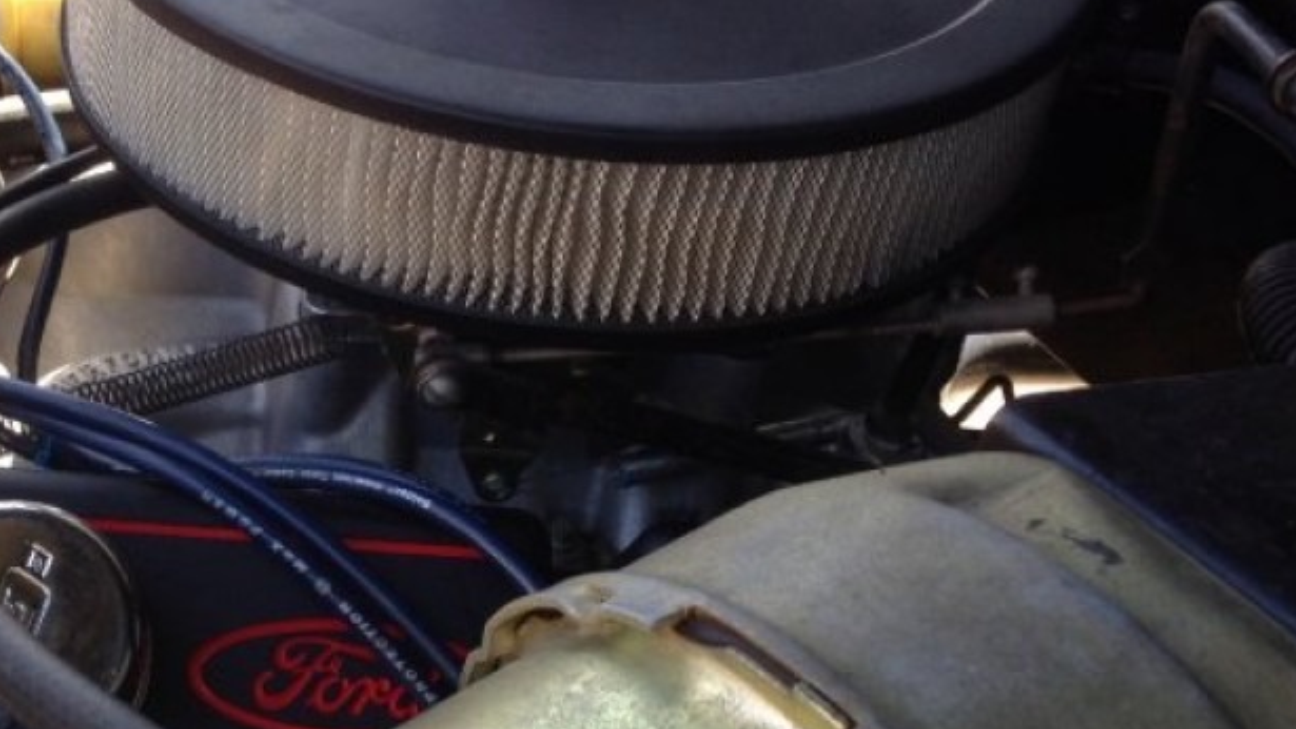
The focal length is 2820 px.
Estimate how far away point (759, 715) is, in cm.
64.9
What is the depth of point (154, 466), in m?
0.928
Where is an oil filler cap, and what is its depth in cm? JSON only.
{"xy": [45, 607], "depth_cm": 84.9}
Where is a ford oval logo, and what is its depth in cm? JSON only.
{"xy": [302, 683], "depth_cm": 89.1}
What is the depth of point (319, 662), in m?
0.896
